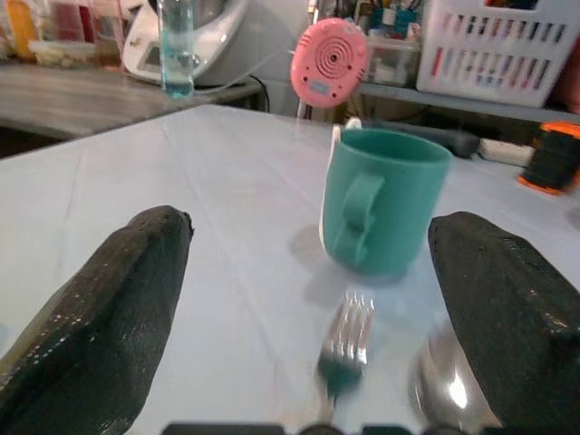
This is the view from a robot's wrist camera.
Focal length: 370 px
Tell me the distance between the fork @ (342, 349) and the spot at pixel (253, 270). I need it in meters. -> Approx. 0.089 meters
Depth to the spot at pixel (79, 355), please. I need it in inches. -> Approx. 2.1 inches
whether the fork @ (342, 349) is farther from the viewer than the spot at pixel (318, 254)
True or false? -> False
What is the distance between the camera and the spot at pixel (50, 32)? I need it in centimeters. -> Approx. 111.7 centimeters
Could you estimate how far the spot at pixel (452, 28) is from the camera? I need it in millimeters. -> Approx. 596 millimeters
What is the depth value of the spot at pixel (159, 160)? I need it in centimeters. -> Approx. 43.0 centimeters
